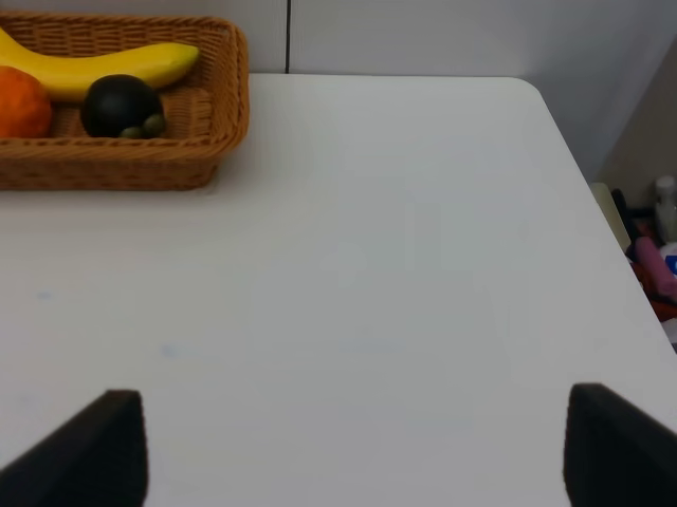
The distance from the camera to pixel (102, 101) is 50.0 cm.
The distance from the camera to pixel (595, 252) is 52.5 cm.
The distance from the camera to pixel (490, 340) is 45.4 cm.
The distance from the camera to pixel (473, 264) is 50.4 cm.
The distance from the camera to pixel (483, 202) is 55.7 cm.
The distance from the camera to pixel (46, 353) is 41.8 cm.
